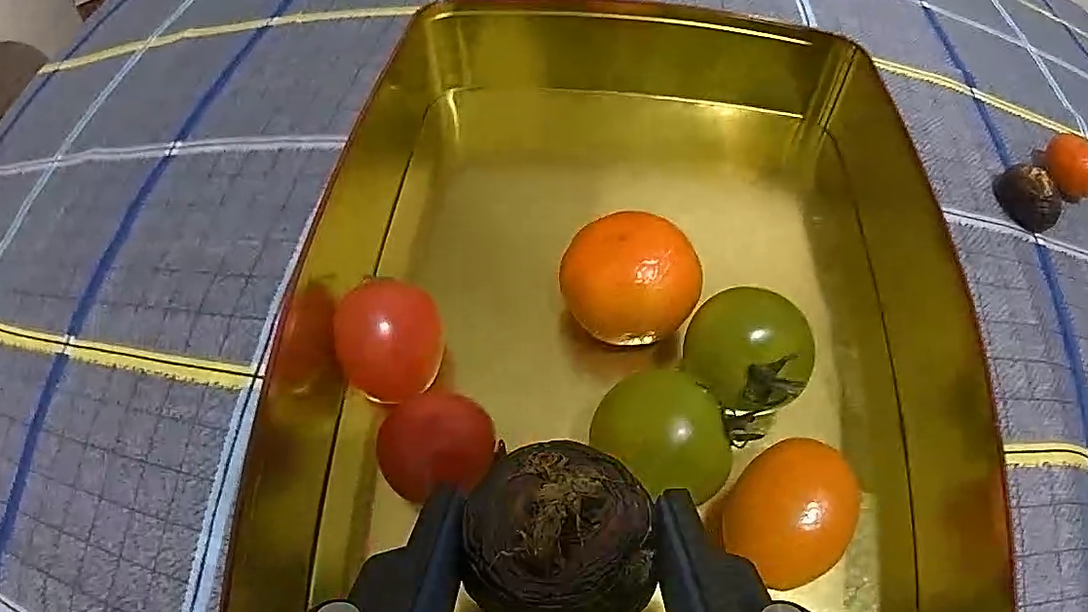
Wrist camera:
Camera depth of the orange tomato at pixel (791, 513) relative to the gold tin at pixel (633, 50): closer.
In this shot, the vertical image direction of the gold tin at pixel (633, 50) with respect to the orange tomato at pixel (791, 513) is up.
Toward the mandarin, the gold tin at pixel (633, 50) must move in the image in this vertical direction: down.
